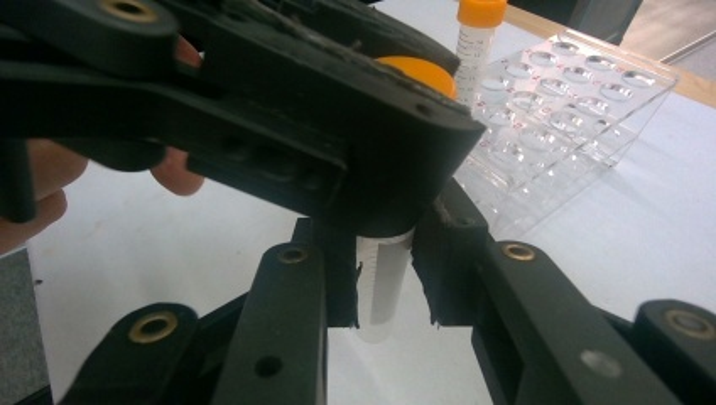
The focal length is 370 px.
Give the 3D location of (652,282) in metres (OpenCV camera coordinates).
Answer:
(0.166, 0.044, 0.204)

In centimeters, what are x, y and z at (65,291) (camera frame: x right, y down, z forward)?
(-16.0, 4.8, 19.9)

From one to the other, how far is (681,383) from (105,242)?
10.24 inches

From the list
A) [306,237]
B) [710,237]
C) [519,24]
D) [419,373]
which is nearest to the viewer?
[306,237]

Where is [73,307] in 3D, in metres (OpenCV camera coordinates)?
(-0.150, 0.055, 0.193)

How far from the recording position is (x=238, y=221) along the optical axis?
231 mm

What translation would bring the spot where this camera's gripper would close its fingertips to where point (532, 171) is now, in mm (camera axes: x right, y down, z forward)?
(70, -23, 51)

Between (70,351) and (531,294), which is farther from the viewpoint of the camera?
(70,351)

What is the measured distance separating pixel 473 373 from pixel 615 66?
0.663 feet

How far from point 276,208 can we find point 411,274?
0.096m

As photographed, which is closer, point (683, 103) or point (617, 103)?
point (617, 103)

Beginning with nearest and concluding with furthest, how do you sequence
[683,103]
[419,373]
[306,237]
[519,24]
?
[306,237], [419,373], [683,103], [519,24]

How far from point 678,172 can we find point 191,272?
33.6 centimetres

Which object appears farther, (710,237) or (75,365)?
(710,237)

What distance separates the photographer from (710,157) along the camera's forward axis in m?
0.272

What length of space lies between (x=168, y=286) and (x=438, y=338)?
0.148 metres

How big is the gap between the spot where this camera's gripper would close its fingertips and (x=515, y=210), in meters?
0.122

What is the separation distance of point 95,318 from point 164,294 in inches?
1.35

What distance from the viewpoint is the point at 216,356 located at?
72mm

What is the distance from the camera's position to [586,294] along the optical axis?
19.9cm

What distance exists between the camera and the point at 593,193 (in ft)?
0.815

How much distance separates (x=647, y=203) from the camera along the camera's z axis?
0.243 m

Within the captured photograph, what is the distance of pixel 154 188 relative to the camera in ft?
0.820

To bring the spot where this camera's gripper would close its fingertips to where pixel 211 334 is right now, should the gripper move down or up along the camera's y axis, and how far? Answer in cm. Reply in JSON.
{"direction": "down", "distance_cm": 1.9}

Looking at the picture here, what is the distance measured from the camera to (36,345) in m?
0.899

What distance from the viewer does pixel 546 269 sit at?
0.076 meters

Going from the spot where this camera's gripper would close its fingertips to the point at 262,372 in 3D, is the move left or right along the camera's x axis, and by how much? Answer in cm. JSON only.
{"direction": "left", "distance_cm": 2.3}
